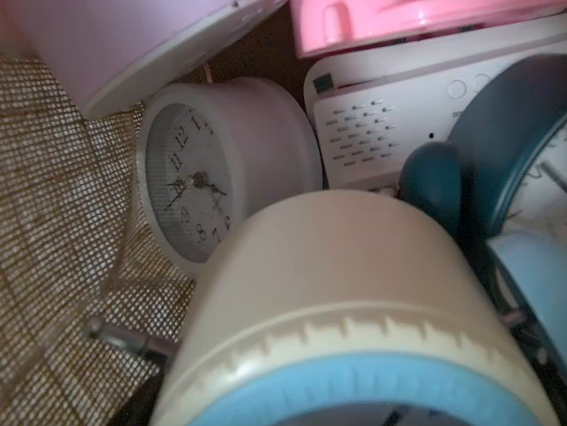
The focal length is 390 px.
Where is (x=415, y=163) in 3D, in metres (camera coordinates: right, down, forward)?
(0.039, -0.014, 0.112)

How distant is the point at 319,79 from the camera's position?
16.1cm

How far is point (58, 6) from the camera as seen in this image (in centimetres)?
10.8

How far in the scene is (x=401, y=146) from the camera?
14.7cm

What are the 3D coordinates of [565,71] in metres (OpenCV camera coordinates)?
(0.081, -0.038, 0.101)

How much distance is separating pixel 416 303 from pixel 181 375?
4.2 cm

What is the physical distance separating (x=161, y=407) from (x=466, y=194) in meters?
0.092

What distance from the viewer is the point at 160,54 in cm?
11.1

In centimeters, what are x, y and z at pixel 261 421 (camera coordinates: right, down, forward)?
(-0.3, 3.0, 6.6)

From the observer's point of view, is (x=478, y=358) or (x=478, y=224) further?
(x=478, y=224)

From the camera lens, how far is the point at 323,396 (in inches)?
2.48

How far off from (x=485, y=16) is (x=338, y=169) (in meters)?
0.073

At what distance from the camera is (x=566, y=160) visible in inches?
4.09

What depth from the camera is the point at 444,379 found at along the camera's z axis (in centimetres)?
6.2

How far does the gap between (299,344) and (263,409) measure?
0.011 m

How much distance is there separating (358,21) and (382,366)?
7.8cm

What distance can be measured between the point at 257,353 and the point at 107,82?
87 mm

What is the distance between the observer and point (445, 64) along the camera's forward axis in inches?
5.50

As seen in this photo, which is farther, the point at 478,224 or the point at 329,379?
the point at 478,224

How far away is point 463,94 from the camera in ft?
0.450
